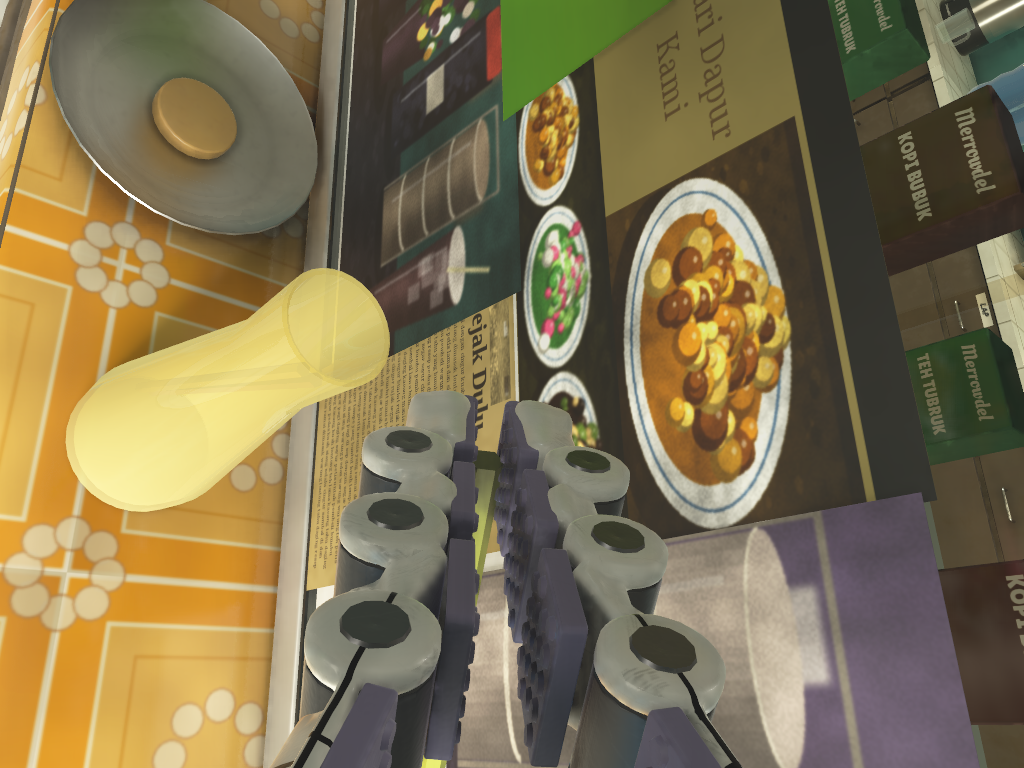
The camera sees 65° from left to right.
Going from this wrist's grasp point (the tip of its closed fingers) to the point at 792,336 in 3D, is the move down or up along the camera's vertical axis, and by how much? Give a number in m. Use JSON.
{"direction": "up", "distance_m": 0.037}

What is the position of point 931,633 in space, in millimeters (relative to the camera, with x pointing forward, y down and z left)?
(248, 77, -129)

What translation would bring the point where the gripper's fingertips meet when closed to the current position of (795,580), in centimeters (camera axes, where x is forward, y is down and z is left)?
(13.5, 5.0, -10.4)

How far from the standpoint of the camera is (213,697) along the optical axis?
495 mm

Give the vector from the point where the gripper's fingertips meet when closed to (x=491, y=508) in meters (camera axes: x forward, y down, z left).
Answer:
(0.012, 0.006, 0.000)

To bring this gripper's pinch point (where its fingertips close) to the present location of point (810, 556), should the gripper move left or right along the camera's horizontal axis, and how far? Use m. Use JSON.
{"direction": "right", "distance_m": 0.109}

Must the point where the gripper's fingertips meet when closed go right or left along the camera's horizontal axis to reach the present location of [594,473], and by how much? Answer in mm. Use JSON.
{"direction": "right", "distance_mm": 18}

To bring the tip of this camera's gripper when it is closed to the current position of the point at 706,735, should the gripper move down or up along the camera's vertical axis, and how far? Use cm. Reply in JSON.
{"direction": "down", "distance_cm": 1.7}

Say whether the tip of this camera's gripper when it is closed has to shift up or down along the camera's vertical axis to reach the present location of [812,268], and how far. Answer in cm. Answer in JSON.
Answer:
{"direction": "up", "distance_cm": 6.4}

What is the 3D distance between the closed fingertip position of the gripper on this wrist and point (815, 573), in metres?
0.176

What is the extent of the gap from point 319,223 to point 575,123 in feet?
0.884

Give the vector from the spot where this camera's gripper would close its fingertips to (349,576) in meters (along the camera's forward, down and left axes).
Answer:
(-0.041, 0.007, 0.017)

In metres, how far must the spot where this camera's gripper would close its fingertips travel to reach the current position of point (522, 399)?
0.263

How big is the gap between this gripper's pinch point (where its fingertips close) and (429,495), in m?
0.030

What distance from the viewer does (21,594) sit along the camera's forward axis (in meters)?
0.439

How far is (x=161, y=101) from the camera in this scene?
0.569 metres

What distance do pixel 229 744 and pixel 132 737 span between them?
0.195 feet

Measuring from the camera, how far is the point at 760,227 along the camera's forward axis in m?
0.331

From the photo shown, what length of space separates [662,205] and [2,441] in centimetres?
38.4

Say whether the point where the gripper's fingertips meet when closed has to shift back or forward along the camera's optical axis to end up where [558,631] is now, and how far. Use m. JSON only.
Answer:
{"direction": "back", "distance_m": 0.053}
